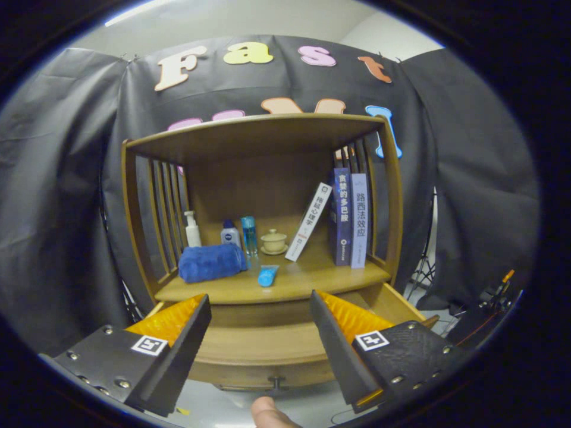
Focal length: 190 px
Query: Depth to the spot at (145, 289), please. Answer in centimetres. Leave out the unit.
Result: 61.0
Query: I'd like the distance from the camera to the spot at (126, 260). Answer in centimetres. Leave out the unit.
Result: 57.7
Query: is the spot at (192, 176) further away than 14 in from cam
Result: yes
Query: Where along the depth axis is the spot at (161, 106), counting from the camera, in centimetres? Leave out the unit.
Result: 61.0
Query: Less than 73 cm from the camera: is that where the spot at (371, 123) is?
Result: yes
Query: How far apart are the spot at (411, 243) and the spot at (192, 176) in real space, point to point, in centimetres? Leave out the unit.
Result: 110.7
